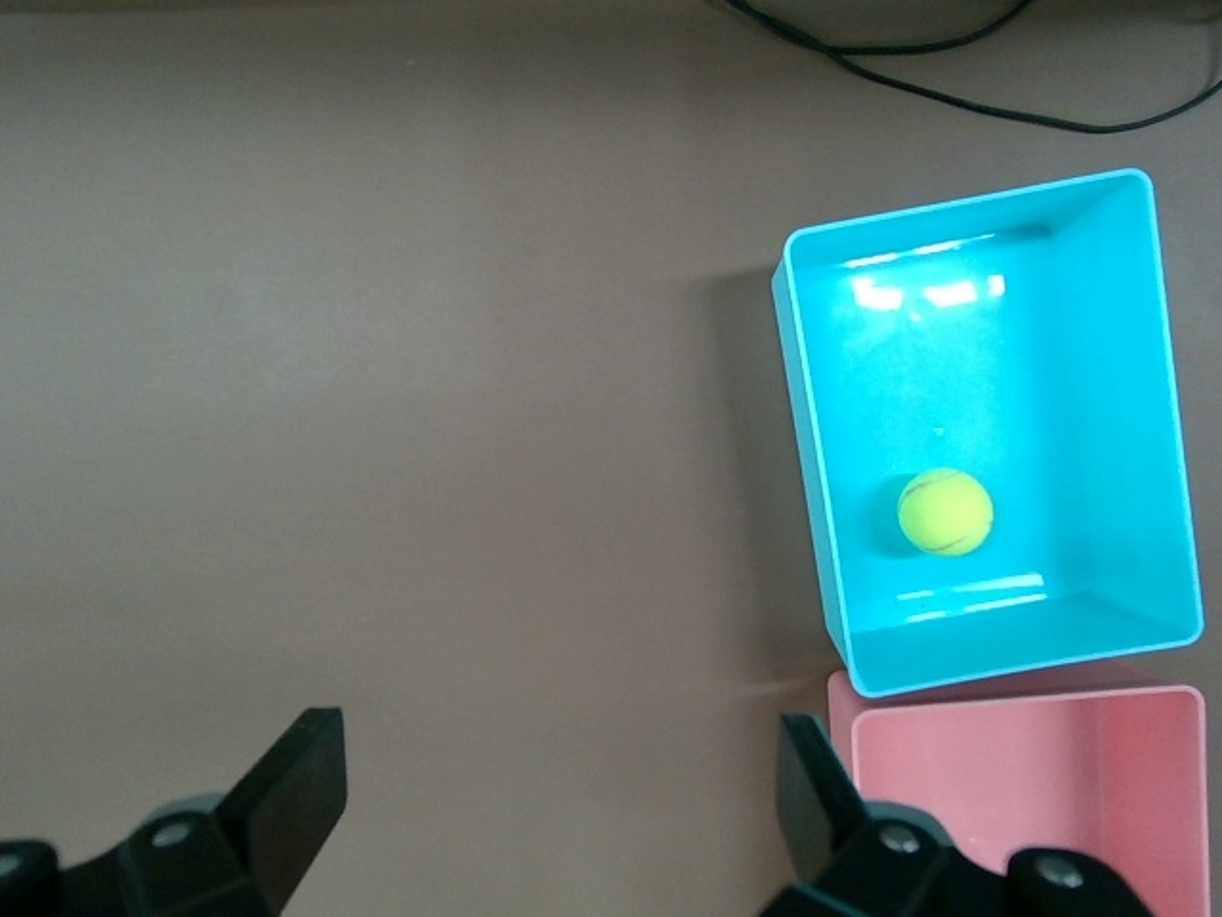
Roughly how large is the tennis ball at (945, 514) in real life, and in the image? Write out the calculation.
True span ≈ 6.3 cm
Edge pixels: (945, 469), (945, 554)
Span in pixels = 554 - 469 = 85 px
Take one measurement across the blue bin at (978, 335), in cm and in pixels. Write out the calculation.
True span ≈ 32.0 cm
Edge pixels: (956, 200), (1030, 668)
Span in pixels = √((1030 - 956)² + (668 - 200)²) = 474 px
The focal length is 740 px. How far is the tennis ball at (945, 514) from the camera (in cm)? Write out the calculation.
Depth = focal length · true span / span in pixels = 740 · 6.3 / 85 = 54.8 cm
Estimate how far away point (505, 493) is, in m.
0.598
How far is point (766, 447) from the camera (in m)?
0.592
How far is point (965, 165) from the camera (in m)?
0.572
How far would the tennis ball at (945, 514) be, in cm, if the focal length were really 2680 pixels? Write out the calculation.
Depth = focal length · true span / span in pixels = 2680 · 6.3 / 85 = 198.6 cm
